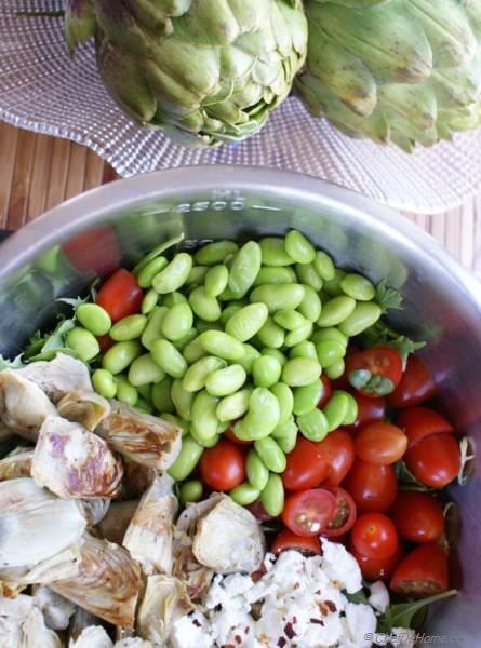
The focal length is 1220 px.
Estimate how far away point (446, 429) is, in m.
0.483
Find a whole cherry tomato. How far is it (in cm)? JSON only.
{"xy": [422, 572], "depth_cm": 46.7}
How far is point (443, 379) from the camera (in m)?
0.485
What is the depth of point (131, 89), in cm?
46.8
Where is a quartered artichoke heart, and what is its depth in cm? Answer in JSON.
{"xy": [154, 527], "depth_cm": 44.8}
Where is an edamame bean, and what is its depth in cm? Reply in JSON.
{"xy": [244, 268], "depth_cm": 46.7}
